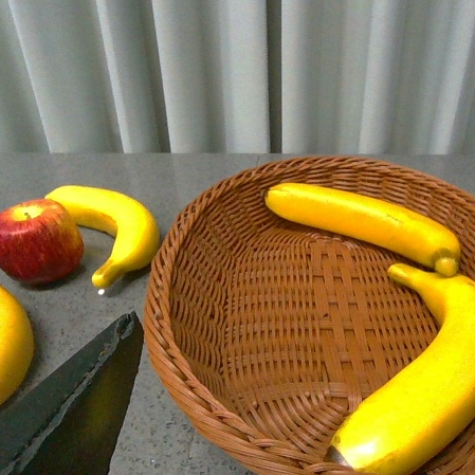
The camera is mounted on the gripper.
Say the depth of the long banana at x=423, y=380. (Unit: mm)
around 224 mm
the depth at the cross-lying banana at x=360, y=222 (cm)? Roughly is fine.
around 38 cm
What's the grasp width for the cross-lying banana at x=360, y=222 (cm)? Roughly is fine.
around 4 cm
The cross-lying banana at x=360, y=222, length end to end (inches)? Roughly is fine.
around 7 in
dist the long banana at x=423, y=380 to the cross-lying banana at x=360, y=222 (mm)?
around 181 mm
